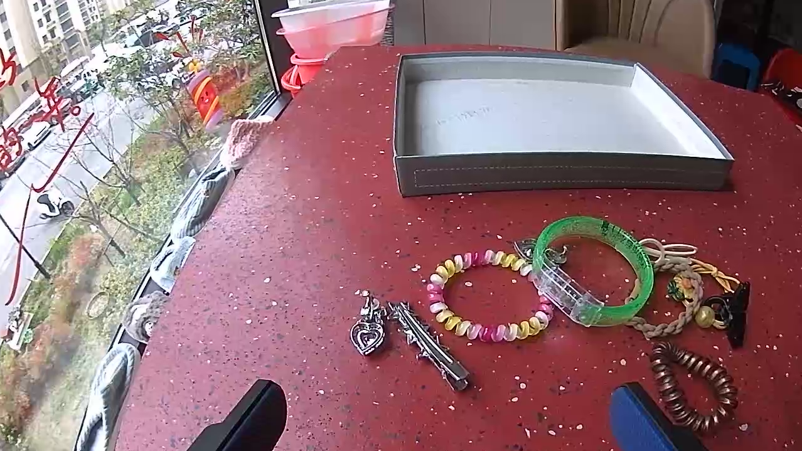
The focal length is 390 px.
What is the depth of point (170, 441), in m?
0.16
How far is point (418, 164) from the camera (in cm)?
25.9
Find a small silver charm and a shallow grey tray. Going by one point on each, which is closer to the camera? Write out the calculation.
Small silver charm: at (370, 328), depth: about 20.8 cm
Shallow grey tray: at (481, 122), depth: about 34.3 cm
Comparison: 20.8 < 34.3
Closer: small silver charm
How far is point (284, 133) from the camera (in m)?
0.35
